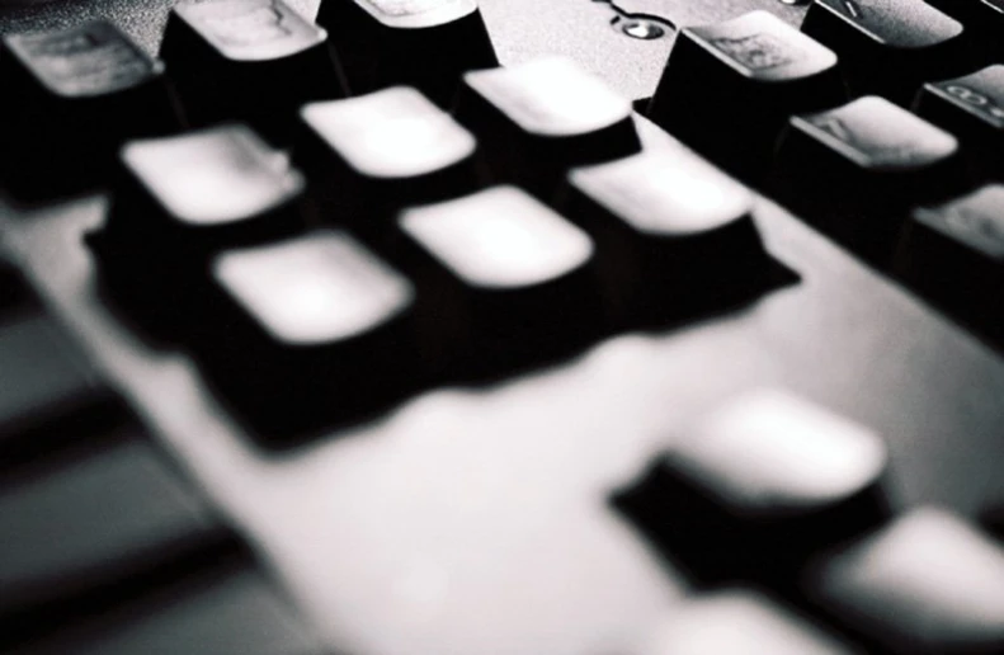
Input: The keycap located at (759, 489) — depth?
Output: ~135 millimetres
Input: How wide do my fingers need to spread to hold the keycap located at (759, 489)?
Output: ~18 millimetres
